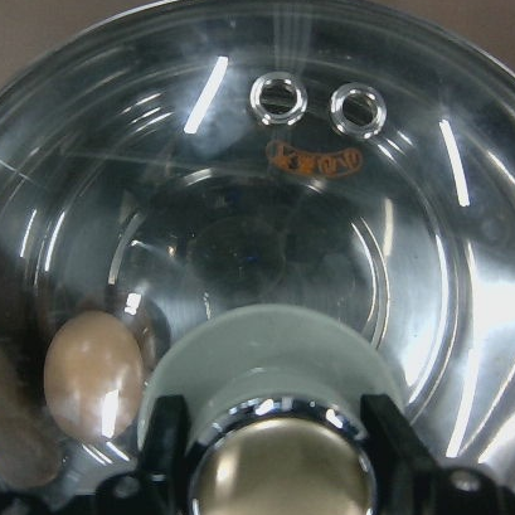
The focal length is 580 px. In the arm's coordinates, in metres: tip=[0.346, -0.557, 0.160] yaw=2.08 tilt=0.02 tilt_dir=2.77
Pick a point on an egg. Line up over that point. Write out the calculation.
Egg: pixel (93, 362)
Where the gripper would land: (273, 431)
Offset right in the image ≈ -0.066 m
Offset up in the image ≈ -0.005 m (measured parallel to the ground, though from here the point appears above the landing spot)
Image right, in the arm's axes = (cos(yaw), sin(yaw)) = (cos(2.08), sin(2.08)) = (-0.487, 0.873)
Image up, in the arm's axes = (-sin(yaw), cos(yaw)) = (-0.873, -0.487)
Move = offset right × image right + offset up × image up = -0.066 × (-0.487, 0.873) + (-0.005) × (-0.873, -0.487) = (0.037, -0.055) m
Goal = tip + move = (0.346, -0.557) + (0.037, -0.055) = (0.383, -0.612) m
Length of the move = √(0.037² + (-0.055)²) = 0.066 m
Lined up to begin with (within 0.02 m)? 0.066 ≥ 0.02, so no
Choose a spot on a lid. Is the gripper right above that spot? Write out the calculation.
Lid: pixel (183, 217)
Where the gripper would land: (273, 431)
Offset right in the image ≈ -0.032 m
Offset up in the image ≈ 0.049 m
Image right, in the arm's axes = (cos(yaw), sin(yaw)) = (cos(2.08), sin(2.08)) = (-0.487, 0.873)
Image up, in the arm's axes = (-sin(yaw), cos(yaw)) = (-0.873, -0.487)
Move = offset right × image right + offset up × image up = -0.032 × (-0.487, 0.873) + 0.049 × (-0.873, -0.487) = (-0.027, -0.052) m
Goal = tip + move = (0.346, -0.557) + (-0.027, -0.052) = (0.319, -0.609) m
Length of the move = √((-0.027)² + (-0.052)²) = 0.059 m
Lined up (within 0.02 m)? 0.059 ≥ 0.02, so no
